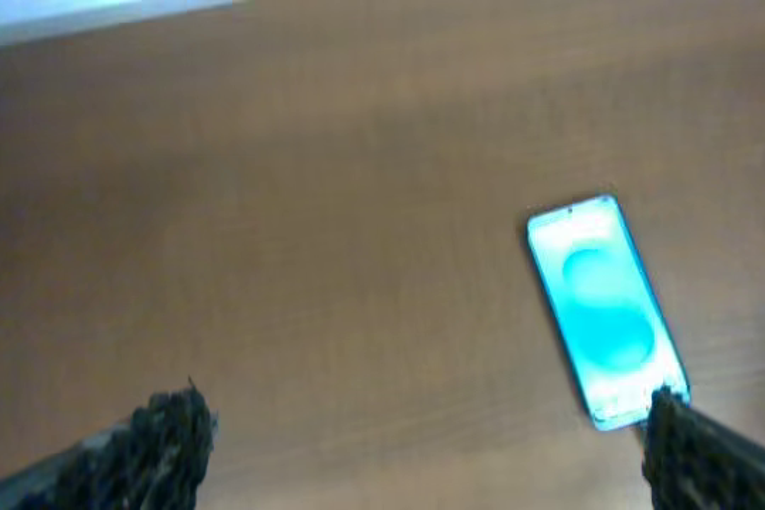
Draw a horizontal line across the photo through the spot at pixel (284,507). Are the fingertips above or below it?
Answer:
above
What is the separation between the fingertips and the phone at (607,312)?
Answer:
roughly 278 mm
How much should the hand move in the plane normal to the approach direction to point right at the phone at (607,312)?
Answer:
right 126 mm / down 116 mm
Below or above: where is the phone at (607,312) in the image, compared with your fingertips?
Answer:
above
